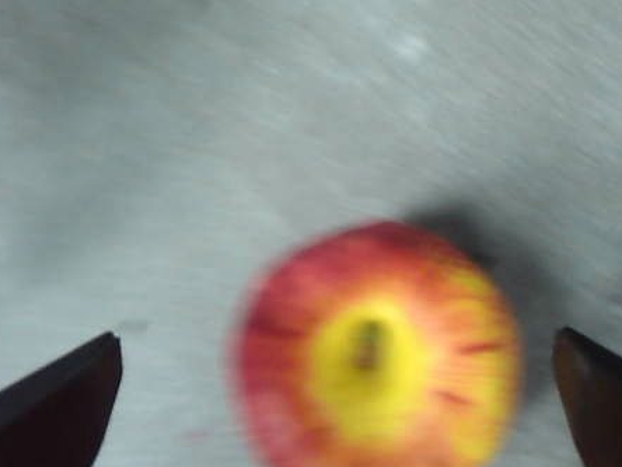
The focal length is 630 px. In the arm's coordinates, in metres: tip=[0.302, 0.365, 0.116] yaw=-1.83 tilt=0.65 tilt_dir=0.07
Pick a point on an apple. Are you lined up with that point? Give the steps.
Apple: at (374, 362)
Going straight down, the gripper lands at: (363, 351)
Gap right in the image ≈ 0.003 m
Gap up in the image ≈ -0.002 m
Image right, in the arm's axes = (cos(yaw), sin(yaw)) = (cos(-1.83), sin(-1.83)) = (-0.256, -0.967)
Image up, in the arm's axes = (-sin(yaw), cos(yaw)) = (0.967, -0.256)
Move = gap right × image right + gap up × image up = 0.003 × (-0.256, -0.967) + (-0.002) × (0.967, -0.256) = (-0.003, -0.002) m
Goal = tip + move = (0.302, 0.365) + (-0.003, -0.002) = (0.299, 0.363) m
Distance to move = √((-0.003)² + (-0.002)²) = 0.004 m
Lined up (within 0.02 m)? 0.004 < 0.02, so yes
